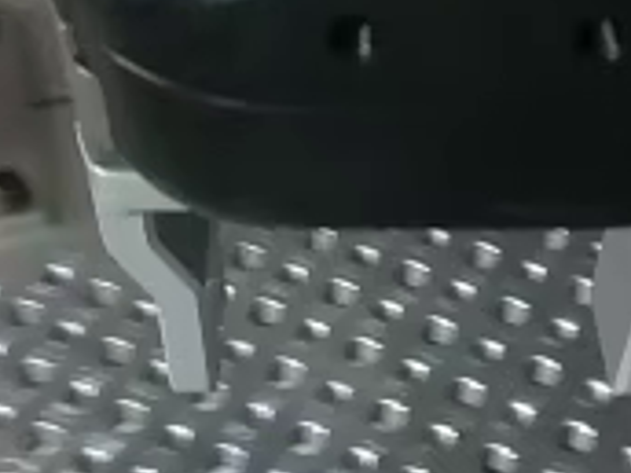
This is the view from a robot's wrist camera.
The surface at (x=431, y=273) lies at roughly twenty-nine centimetres from the camera.
The surface at (x=460, y=328) appears at a camera distance of twenty-eight centimetres.
The distance between the camera and the surface at (x=346, y=240) comes out to thirty centimetres.
In camera coordinates, the surface at (x=280, y=350) has a depth of twenty-eight centimetres.
The camera sees the surface at (x=317, y=430) at a depth of twenty-seven centimetres.
The distance between the camera and the surface at (x=566, y=240) comes out to thirty centimetres.
